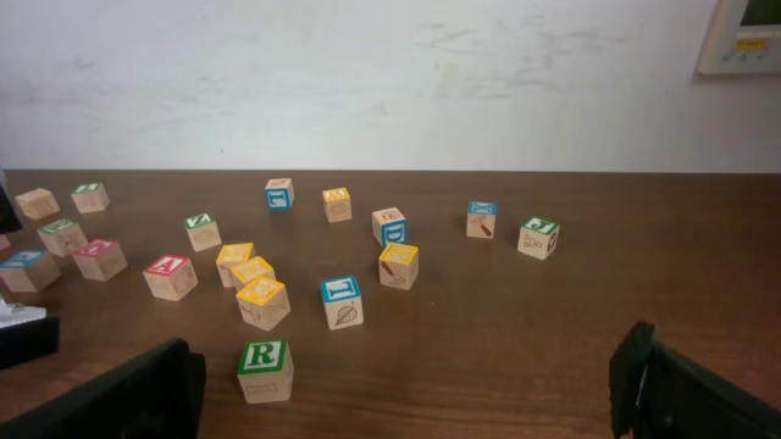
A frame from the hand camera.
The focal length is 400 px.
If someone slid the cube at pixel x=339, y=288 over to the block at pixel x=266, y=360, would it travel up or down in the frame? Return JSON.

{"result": "down"}

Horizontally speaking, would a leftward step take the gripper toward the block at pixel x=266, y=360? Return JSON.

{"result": true}

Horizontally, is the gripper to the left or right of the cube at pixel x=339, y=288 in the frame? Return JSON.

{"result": "right"}

